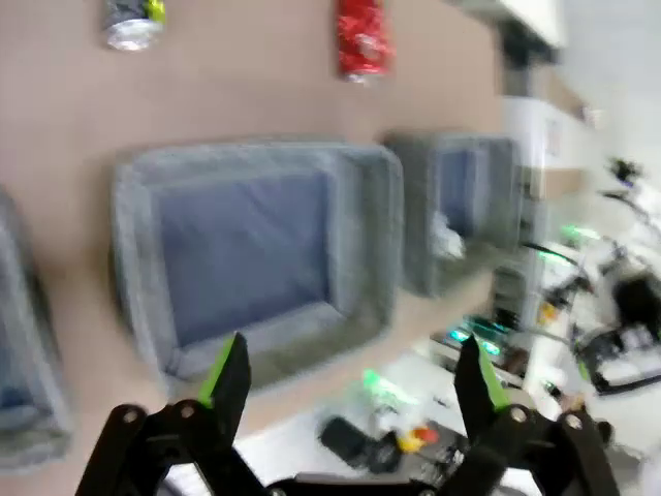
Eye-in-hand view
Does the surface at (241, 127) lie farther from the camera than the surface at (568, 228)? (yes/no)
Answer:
No
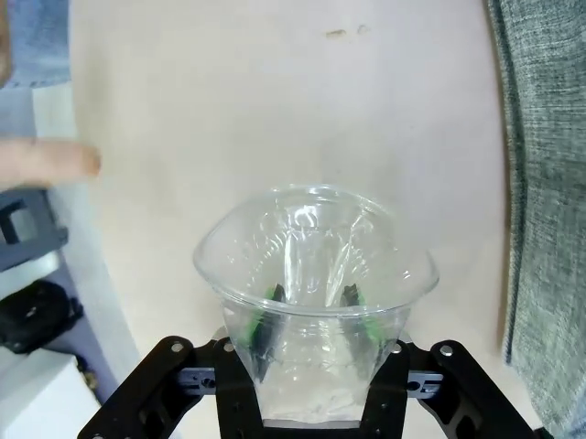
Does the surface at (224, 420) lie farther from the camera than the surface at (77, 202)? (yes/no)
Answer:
No
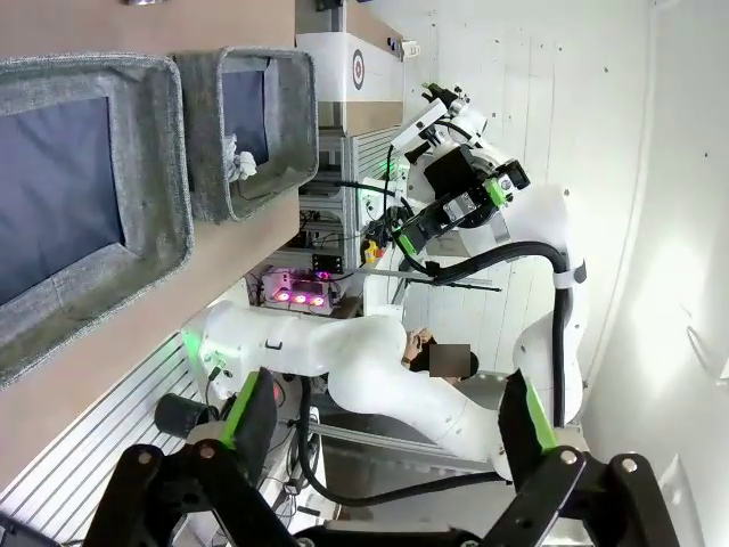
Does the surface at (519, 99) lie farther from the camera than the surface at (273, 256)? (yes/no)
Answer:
Yes
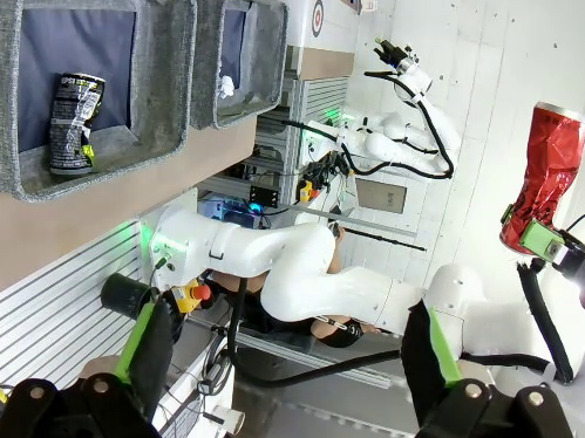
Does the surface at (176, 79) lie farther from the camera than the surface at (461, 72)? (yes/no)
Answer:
No
